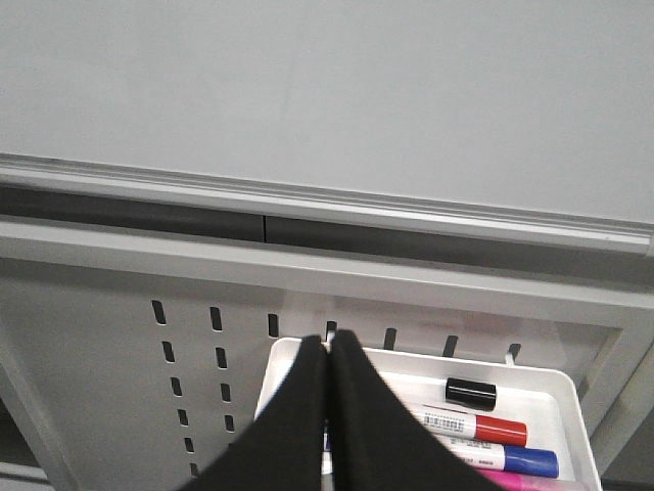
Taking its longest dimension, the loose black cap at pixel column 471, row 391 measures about 3.4 cm.
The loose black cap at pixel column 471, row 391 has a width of 1.7 cm.
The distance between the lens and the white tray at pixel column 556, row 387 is 34.2 cm.
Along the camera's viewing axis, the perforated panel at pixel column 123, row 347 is 38.1 cm out.
